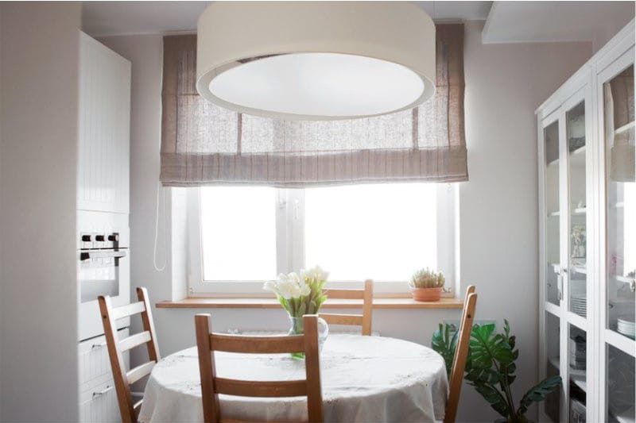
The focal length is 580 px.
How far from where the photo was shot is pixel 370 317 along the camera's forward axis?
2.96 metres

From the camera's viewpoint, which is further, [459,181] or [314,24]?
[459,181]

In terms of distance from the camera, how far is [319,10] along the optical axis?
1.57 metres

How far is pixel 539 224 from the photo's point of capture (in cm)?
335

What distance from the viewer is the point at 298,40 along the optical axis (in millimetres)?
1567

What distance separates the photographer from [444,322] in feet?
11.2

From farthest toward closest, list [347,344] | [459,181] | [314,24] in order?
1. [459,181]
2. [347,344]
3. [314,24]

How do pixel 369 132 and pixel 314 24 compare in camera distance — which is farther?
pixel 369 132

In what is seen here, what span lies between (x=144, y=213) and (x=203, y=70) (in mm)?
2084

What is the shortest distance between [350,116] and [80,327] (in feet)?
6.00

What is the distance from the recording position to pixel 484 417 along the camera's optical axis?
341cm

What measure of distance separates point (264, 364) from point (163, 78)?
2098 millimetres

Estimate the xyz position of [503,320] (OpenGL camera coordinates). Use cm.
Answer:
(109, -64, -342)

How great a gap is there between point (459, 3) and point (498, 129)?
0.76 meters

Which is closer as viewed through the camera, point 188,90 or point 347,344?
point 347,344

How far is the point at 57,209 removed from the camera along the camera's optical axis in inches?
119

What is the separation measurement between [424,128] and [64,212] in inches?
80.8

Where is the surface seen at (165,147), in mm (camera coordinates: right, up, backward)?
(-933, 395, -3578)

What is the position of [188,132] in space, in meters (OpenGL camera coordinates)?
(-0.80, 0.49, -3.59)

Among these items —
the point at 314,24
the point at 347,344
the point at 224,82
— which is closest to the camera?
the point at 314,24

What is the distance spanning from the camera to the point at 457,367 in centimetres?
238

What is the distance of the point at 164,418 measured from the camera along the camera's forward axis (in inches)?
76.1

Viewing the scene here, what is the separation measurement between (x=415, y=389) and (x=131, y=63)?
2732mm
